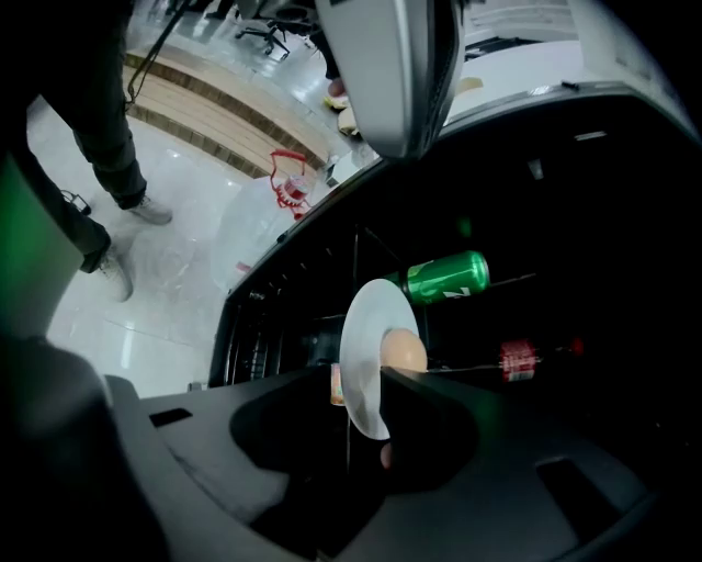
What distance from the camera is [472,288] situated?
18.4 cm

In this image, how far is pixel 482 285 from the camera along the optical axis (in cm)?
17.8

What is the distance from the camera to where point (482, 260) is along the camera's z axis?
180mm

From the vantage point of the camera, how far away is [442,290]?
0.204m

